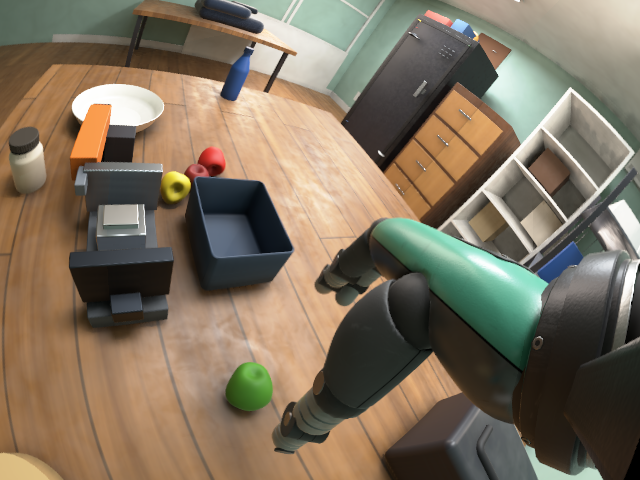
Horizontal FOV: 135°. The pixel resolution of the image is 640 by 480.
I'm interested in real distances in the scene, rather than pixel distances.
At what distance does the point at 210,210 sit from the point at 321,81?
4.98m

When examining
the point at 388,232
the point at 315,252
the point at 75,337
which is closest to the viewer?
the point at 388,232

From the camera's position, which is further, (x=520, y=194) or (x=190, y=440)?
(x=520, y=194)

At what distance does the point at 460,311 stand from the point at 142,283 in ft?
1.03

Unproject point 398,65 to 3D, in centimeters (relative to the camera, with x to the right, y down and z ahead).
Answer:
(87.8, -195.1, 251.5)

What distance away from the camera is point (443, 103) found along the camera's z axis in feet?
7.13

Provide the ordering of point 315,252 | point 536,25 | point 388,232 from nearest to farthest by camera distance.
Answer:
point 388,232 → point 315,252 → point 536,25

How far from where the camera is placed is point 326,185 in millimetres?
771

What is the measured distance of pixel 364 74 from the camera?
4187mm

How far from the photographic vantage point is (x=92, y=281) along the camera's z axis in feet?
0.71

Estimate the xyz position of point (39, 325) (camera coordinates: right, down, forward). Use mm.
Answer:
(-358, 109, 200)

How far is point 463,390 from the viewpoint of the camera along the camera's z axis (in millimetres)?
68

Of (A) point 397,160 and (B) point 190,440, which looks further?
(A) point 397,160

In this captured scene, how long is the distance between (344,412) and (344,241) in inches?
21.39

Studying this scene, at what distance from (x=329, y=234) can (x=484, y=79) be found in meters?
3.01

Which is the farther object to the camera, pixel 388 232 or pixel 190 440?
pixel 190 440

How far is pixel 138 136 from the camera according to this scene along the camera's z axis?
499mm

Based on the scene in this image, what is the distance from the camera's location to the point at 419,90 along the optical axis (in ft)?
7.58

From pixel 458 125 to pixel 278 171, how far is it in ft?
7.02

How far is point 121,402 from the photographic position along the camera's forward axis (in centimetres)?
21.8

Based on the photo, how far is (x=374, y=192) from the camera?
91.4 cm

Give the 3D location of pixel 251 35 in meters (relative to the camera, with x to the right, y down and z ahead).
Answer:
(-0.715, -2.135, 2.211)

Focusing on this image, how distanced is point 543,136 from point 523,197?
2.732 feet
